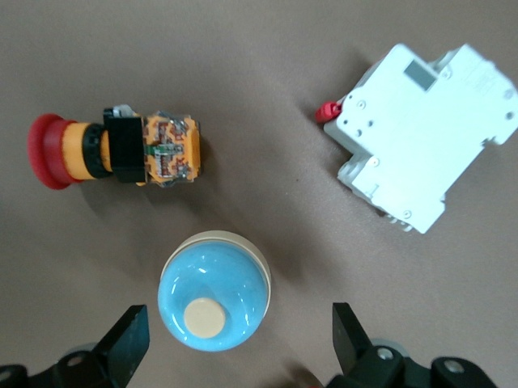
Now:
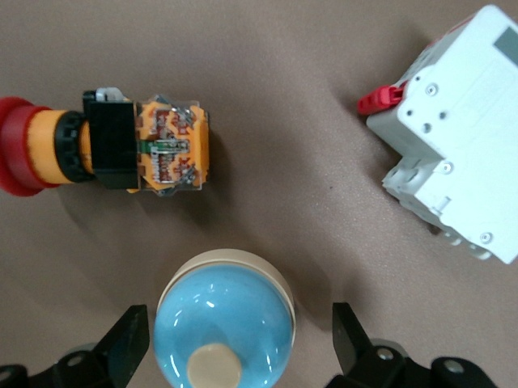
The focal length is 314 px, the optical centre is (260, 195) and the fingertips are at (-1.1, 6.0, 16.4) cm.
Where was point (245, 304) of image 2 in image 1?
[229, 270]
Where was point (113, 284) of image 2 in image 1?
[125, 260]
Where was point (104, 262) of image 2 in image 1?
[118, 242]
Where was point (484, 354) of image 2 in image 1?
[424, 313]
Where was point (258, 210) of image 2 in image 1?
[240, 198]
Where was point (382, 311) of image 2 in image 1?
[342, 280]
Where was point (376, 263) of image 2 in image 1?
[335, 240]
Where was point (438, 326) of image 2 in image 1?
[386, 290]
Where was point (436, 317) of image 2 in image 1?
[384, 283]
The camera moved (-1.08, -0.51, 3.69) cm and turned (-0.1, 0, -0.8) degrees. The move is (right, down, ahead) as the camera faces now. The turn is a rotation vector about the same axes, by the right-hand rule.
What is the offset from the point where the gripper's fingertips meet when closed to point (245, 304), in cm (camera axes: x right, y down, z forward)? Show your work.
Match in image 1: (229, 270)
Lens distortion: small
Corrected for the turn = (229, 270) rotated by (0.1, 0, 0.8) degrees = (228, 269)
Parallax in y = 269 - 304 = -35 px
Pixels from centre = 269 - 195 = 74 px
Depth = (focal length · move down - pixels from centre · move ahead) / parallax = (314 · (-0.51) - 74 · 3.69) / (-35) = (-160.14 - 273.06) / (-35) = -433.2 / (-35) = 12.4 cm
Right of the camera = (x - centre x) · depth / focal length = (245 - 260) · 12.4 / 314 = -0.6 cm
Down from the camera = (y - centre y) · depth / focal length = (304 - 195) · 12.4 / 314 = 4.3 cm
From the fingertips = (right, down, depth) - fingertips = (-0.6, 4.3, 12.4) - (-1.1, 6.0, 16.4) = (0.5, -1.7, -4.0) cm
Between the fingers? no
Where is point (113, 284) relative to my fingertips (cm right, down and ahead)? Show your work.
Match in image 1: (125, 260)
Lens distortion: small
Corrected for the turn = (125, 260) rotated by (0.1, 0, 0.8) degrees = (124, 258)
Parallax in y = 258 - 284 = -26 px
Pixels from centre = 258 - 195 = 63 px
Depth = (focal length · move down - pixels from centre · move ahead) / parallax = (314 · (-0.51) - 63 · 3.69) / (-26) = (-160.14 - 232.47) / (-26) = -392.61 / (-26) = 15.1 cm
Right of the camera = (x - centre x) · depth / focal length = (113 - 260) · 15.1 / 314 = -7.1 cm
Down from the camera = (y - centre y) · depth / focal length = (284 - 195) · 15.1 / 314 = 4.3 cm
From the fingertips = (right, down, depth) - fingertips = (-7.1, 4.3, 15.1) - (-1.1, 6.0, 16.4) = (-6.0, -1.7, -1.3) cm
Between the fingers? no
